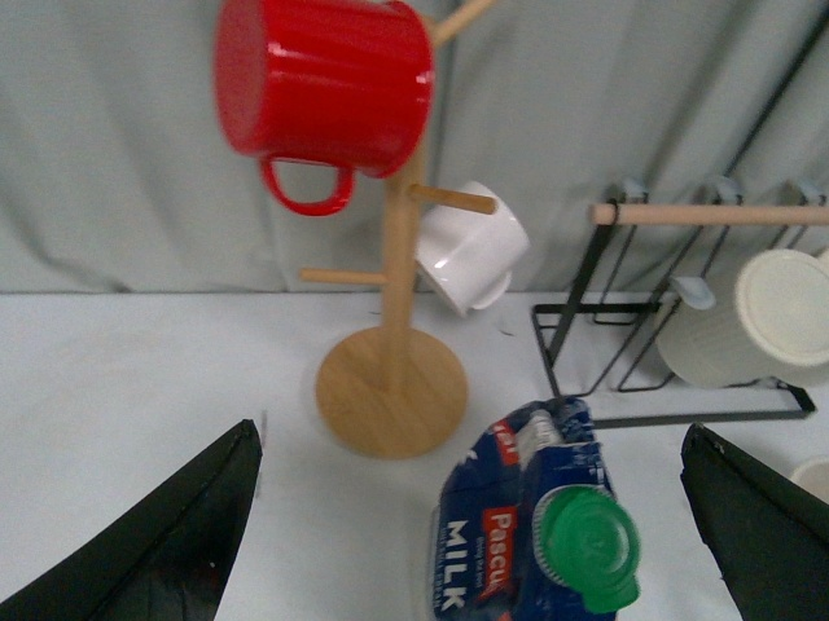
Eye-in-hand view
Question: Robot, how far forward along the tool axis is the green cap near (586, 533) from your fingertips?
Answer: 2.8cm

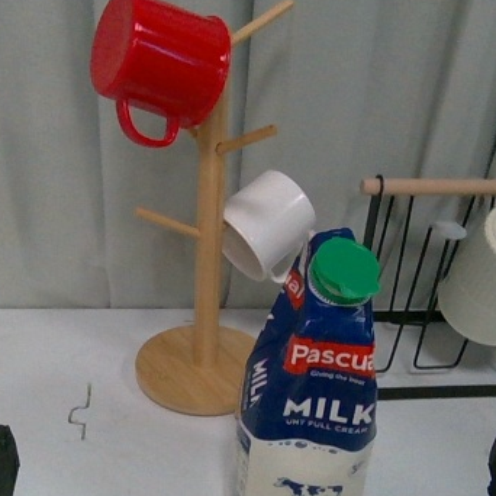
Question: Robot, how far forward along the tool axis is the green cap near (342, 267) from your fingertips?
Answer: 16.2cm

